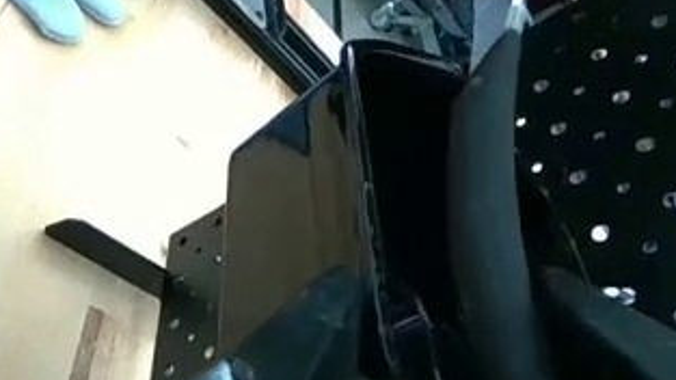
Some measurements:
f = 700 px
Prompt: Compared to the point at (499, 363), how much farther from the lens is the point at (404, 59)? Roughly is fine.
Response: 62 mm

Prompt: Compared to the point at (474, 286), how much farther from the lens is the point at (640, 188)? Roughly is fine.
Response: 131 mm

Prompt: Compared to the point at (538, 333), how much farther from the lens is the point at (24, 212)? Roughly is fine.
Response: 254 mm

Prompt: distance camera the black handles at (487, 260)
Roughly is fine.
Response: 92 mm

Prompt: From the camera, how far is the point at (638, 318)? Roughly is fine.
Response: 84 mm

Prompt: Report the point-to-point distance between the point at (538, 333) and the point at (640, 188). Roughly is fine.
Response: 153 mm

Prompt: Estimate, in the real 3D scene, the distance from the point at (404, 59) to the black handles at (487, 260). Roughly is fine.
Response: 69 mm

